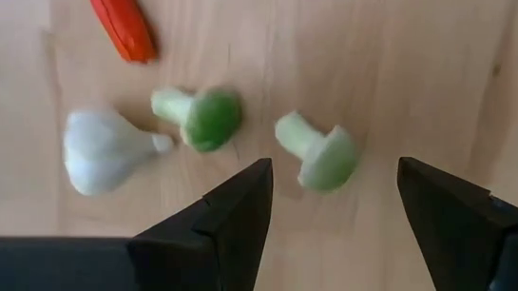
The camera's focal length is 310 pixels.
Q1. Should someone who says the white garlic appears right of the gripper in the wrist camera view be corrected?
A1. Yes

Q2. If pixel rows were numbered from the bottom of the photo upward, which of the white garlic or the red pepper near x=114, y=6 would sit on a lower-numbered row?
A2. The white garlic

